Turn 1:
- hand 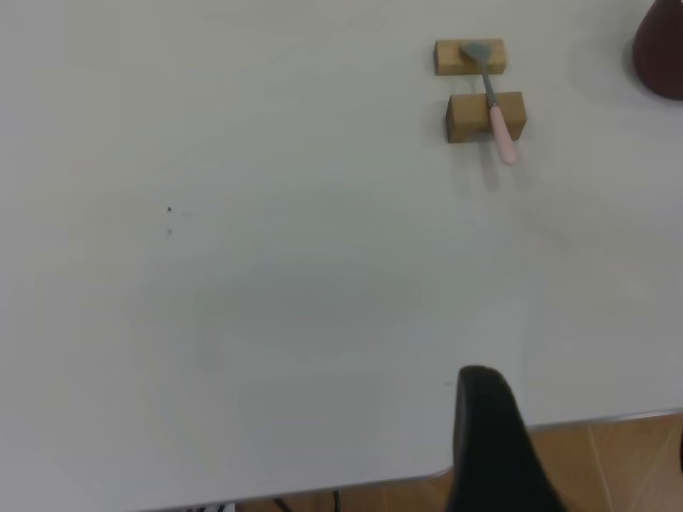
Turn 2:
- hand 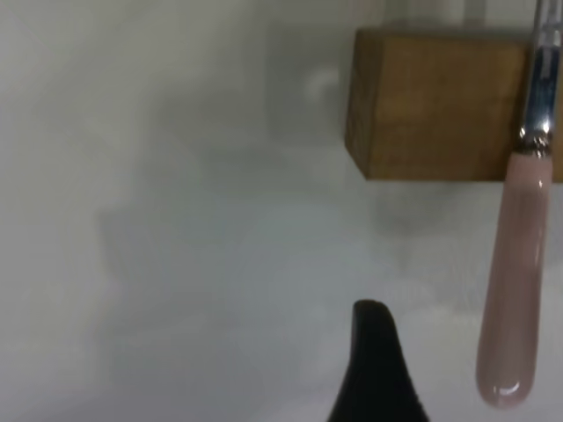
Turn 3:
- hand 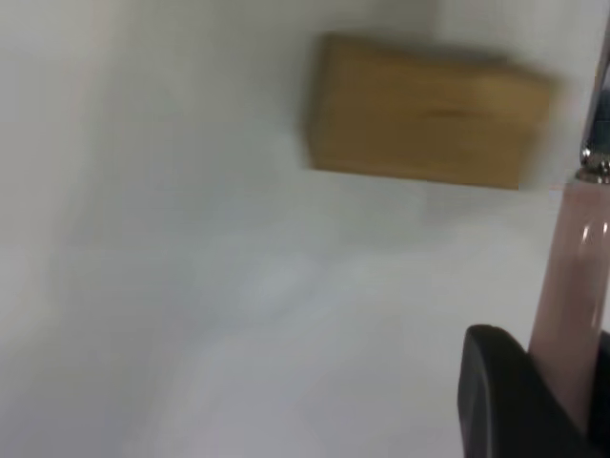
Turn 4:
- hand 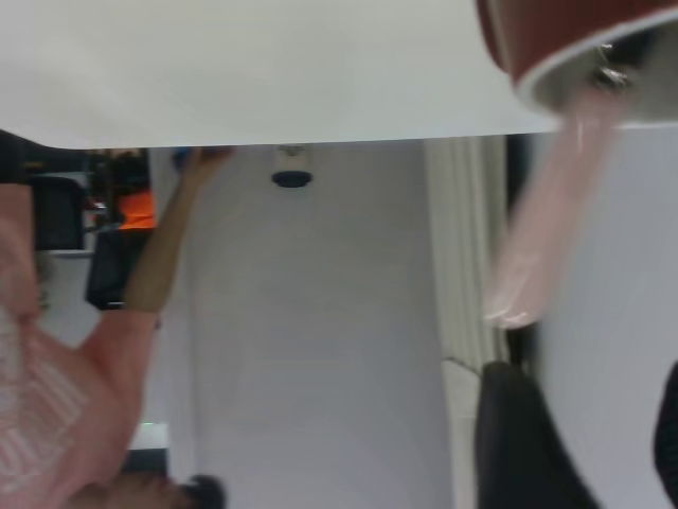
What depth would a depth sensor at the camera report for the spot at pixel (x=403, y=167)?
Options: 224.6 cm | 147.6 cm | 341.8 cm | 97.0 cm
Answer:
147.6 cm
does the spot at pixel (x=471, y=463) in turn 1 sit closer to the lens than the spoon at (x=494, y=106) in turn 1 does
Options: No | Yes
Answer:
Yes
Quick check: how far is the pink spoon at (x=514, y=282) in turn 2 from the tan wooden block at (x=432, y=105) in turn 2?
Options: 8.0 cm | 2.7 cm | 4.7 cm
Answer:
4.7 cm
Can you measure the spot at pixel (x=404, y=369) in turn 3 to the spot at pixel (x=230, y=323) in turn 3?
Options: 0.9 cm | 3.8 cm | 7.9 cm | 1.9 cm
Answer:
7.9 cm
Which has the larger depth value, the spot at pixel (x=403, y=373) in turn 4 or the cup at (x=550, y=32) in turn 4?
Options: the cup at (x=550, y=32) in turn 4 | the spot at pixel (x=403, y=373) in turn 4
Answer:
the spot at pixel (x=403, y=373) in turn 4
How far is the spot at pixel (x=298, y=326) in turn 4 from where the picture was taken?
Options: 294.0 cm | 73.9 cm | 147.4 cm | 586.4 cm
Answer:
147.4 cm
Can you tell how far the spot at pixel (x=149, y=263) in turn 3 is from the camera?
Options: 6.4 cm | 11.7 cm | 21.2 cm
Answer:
21.2 cm
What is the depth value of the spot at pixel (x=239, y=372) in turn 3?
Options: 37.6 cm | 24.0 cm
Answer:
24.0 cm
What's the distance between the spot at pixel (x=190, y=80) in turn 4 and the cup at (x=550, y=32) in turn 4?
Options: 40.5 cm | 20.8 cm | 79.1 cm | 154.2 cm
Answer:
40.5 cm
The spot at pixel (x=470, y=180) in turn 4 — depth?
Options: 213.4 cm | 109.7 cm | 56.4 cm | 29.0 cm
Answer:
109.7 cm
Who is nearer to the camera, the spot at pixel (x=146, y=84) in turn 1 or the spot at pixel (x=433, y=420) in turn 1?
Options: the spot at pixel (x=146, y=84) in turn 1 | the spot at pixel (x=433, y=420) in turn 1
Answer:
the spot at pixel (x=433, y=420) in turn 1
